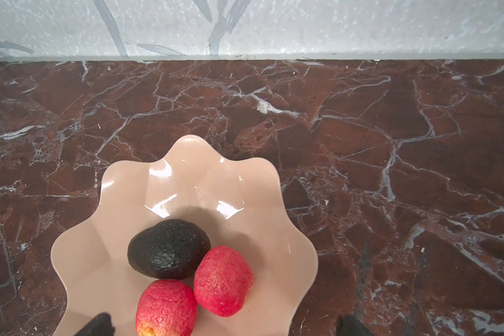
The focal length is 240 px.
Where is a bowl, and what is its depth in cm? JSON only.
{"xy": [244, 202], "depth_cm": 27.4}
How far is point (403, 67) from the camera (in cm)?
35.6
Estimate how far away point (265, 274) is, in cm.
24.0
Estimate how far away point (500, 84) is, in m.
0.317
